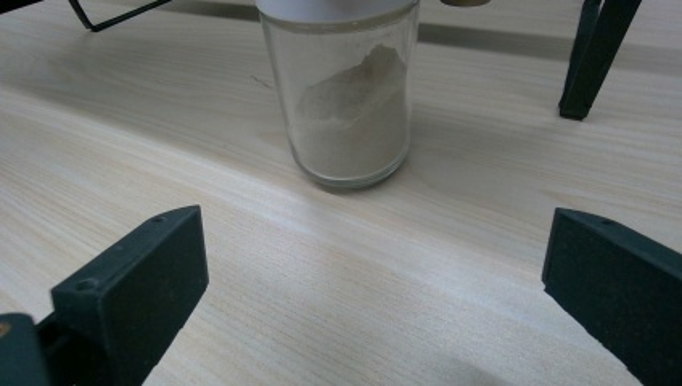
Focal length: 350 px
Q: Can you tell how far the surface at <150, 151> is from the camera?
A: 8.3 inches
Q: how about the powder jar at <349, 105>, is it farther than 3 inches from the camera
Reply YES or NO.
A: YES
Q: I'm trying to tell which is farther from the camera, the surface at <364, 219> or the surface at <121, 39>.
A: the surface at <121, 39>
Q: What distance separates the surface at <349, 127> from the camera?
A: 6.1 inches
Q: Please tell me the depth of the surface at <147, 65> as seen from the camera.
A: 11.9 inches
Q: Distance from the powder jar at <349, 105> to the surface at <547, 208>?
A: 4.1 inches
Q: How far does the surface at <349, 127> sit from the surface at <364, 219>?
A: 1.7 inches
